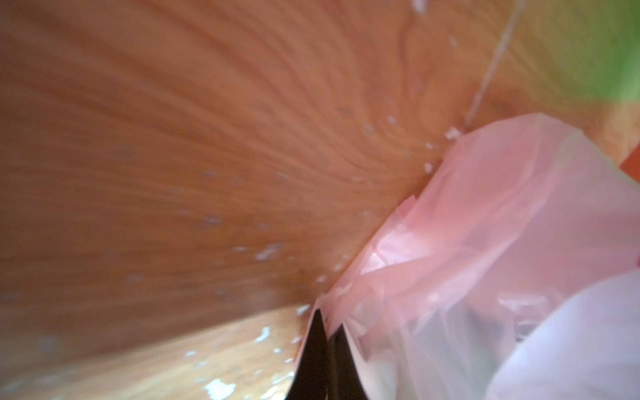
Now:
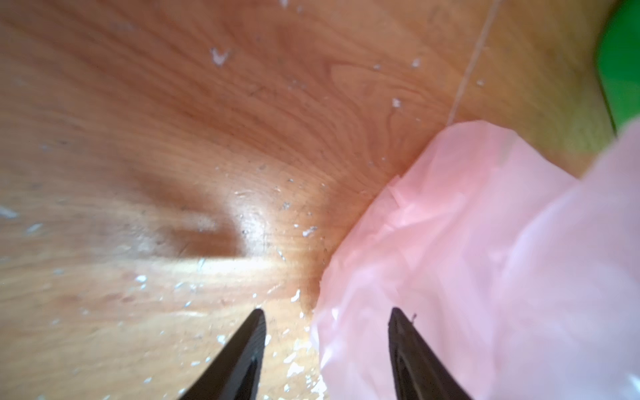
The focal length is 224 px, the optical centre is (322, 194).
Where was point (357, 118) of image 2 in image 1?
[342, 31]
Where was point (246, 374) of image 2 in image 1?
on the gripper
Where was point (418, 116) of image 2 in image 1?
[456, 35]
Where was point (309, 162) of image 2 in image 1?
[246, 133]
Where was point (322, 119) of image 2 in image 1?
[259, 30]
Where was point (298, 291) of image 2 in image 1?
[267, 327]
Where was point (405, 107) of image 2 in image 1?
[435, 12]
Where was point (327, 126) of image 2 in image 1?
[274, 50]
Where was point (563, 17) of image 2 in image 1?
out of view
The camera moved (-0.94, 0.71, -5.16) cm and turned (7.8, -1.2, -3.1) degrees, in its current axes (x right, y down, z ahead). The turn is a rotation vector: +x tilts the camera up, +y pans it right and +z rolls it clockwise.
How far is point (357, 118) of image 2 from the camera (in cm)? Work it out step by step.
Same point in image 1: (342, 31)
Lens distortion: small, but non-square pixels can throw off triangulation
Estimated depth ≈ 10.6 cm
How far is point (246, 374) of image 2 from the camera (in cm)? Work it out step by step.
Same point in image 1: it moves with the camera, so can't triangulate
Estimated depth ≈ 8.2 cm
